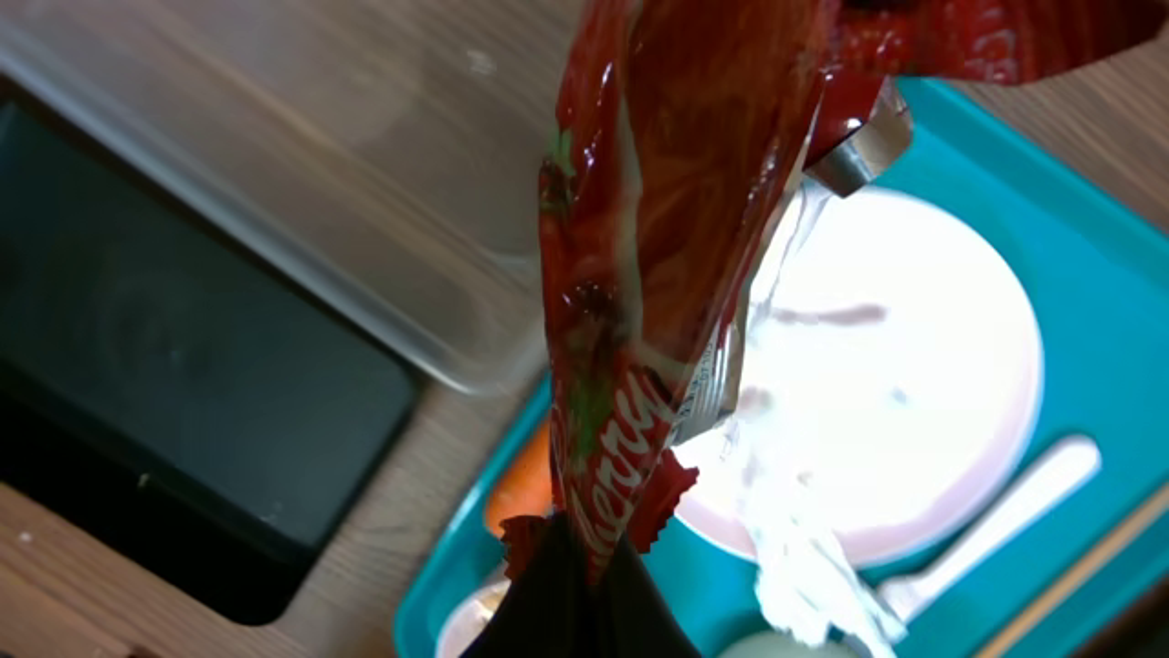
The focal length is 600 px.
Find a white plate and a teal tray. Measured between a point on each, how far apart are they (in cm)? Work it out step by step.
White plate: pixel (903, 390), depth ~ 27.9 cm
Teal tray: pixel (1085, 254), depth ~ 26.5 cm
Gap in the image plane ~ 9.9 cm
Depth gap = 27.9 - 26.5 = 1.4 cm
Distance = sqrt(gap in the image plane**2 + depth gap**2) = sqrt(9.9**2 + 1.4**2) = 10.0 cm
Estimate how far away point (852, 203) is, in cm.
25.3
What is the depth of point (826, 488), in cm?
30.2
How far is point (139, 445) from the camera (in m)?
0.341
